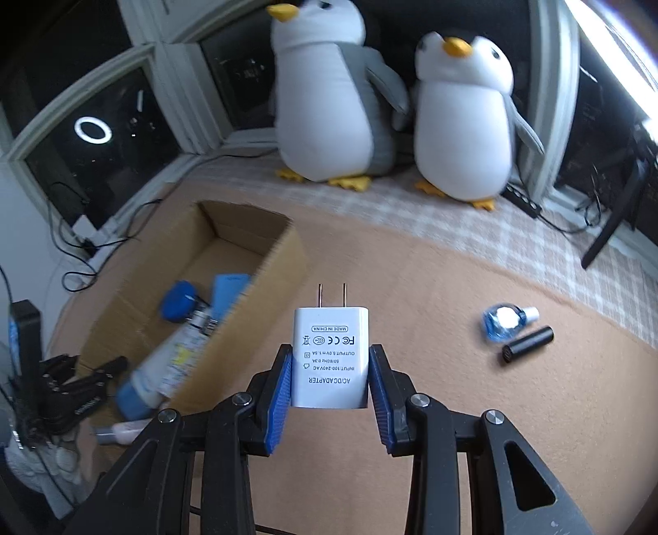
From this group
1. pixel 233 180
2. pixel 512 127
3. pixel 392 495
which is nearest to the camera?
pixel 392 495

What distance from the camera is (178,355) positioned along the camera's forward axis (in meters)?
0.182

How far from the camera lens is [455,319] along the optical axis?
0.196m

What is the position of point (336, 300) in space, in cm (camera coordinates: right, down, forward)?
(0.6, 1.3, 23.0)

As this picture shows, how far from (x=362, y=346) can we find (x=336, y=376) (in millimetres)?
17

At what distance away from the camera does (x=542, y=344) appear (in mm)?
152

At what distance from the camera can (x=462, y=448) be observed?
0.061 m

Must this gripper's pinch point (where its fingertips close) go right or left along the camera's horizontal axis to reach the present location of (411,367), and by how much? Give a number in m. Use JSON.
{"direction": "right", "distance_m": 0.062}

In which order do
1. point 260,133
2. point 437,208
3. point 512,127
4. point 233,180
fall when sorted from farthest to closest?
point 260,133
point 233,180
point 437,208
point 512,127

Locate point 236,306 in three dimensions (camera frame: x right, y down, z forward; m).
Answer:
(-0.063, 0.014, 0.165)

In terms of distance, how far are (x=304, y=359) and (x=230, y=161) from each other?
519 mm

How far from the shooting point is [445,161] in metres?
0.232

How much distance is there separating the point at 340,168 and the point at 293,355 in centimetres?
27.0

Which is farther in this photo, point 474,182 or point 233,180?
point 233,180

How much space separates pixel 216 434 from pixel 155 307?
27.8cm

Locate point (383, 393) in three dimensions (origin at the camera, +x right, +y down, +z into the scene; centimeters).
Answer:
(1.8, 3.6, 7.9)

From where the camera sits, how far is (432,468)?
4.6 centimetres

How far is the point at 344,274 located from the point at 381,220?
0.085 meters

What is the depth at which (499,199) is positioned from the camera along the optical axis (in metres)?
0.269

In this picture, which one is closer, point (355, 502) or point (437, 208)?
point (355, 502)

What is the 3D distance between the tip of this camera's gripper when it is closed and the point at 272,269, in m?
0.089

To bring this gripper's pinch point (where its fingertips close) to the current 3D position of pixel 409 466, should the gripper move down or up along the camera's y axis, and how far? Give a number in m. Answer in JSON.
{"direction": "down", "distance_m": 0.090}

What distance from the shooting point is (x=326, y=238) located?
276 millimetres

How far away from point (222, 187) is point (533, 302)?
0.488m

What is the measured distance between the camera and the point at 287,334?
0.720 feet

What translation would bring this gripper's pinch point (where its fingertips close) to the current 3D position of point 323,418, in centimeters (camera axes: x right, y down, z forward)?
(-0.6, 6.3, 4.5)

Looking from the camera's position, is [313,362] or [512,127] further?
[512,127]
